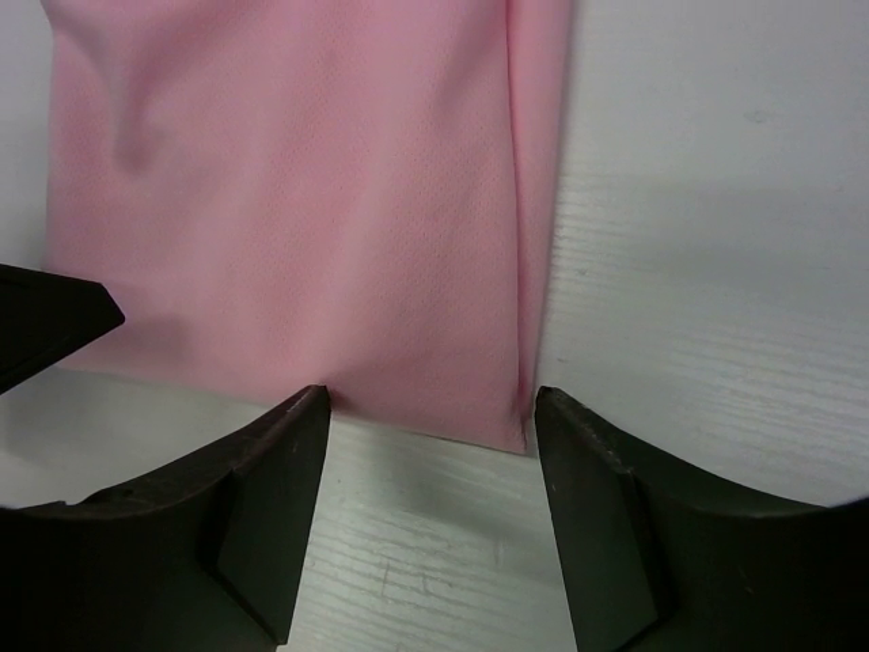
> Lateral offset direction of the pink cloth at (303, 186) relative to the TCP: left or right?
Left.
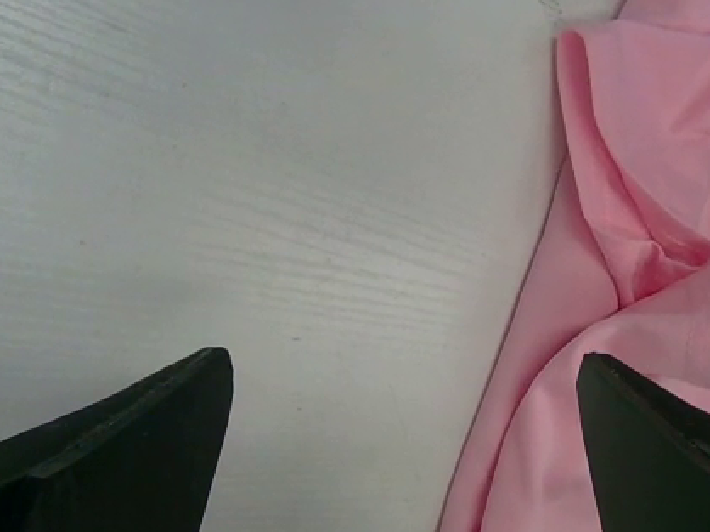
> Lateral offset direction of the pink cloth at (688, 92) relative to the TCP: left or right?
Right.
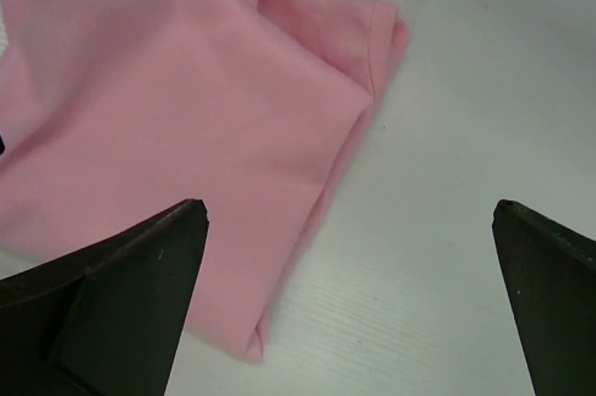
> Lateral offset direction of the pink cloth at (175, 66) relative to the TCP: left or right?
Left.
